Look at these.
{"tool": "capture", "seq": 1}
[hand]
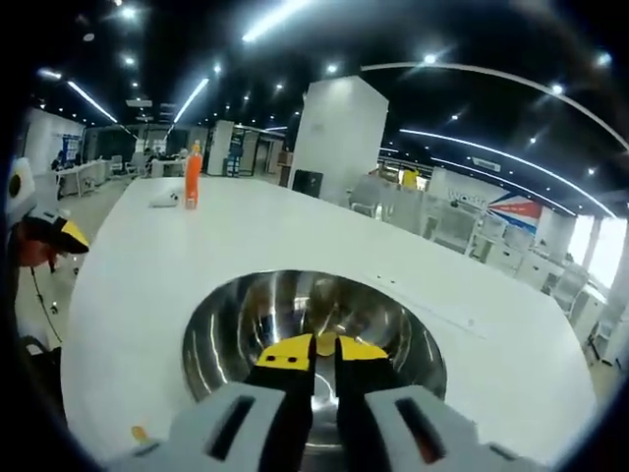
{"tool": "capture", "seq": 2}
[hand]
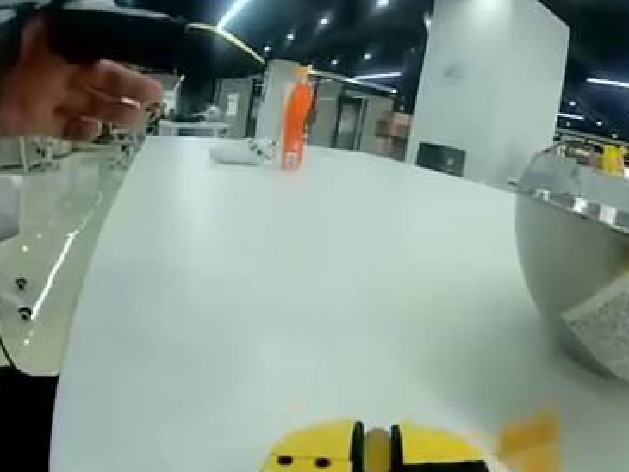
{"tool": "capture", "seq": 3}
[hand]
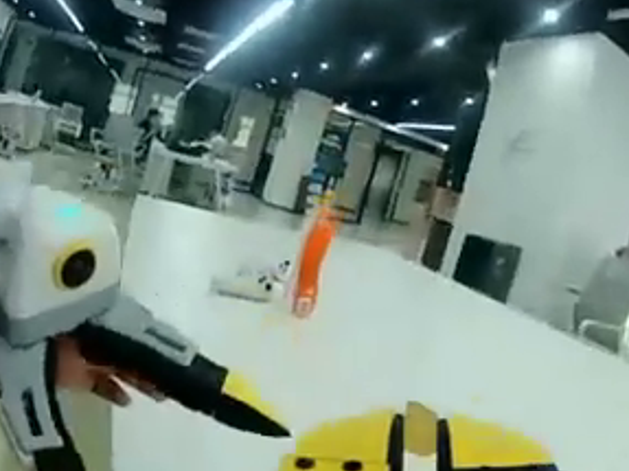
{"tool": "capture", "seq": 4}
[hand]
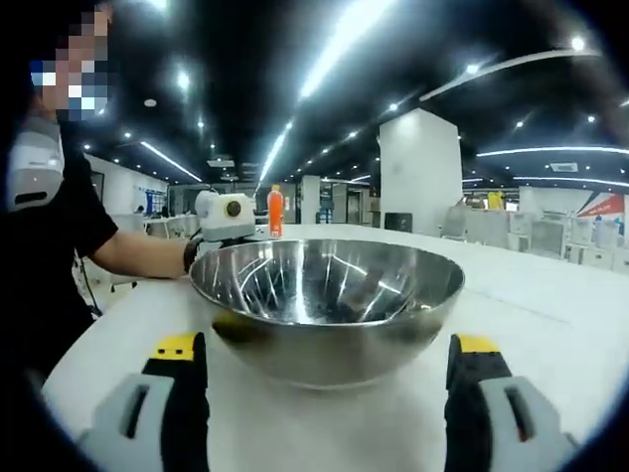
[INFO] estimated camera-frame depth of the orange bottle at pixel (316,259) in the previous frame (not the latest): 879 mm.
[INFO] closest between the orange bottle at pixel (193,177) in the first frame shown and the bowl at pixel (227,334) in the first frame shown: The bowl.
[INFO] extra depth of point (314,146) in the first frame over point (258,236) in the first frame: 2459 mm.
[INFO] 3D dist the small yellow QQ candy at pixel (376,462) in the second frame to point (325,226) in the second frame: 317 mm.
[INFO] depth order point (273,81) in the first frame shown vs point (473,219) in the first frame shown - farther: Point (273,81) in the first frame shown.
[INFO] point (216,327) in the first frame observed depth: 136 mm.
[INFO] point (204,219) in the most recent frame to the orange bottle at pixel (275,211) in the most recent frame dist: 570 mm.
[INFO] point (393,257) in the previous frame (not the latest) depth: 1993 mm.
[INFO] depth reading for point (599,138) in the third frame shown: 2864 mm.
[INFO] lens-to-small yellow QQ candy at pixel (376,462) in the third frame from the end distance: 101 mm.
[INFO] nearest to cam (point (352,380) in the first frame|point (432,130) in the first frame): Point (352,380) in the first frame.
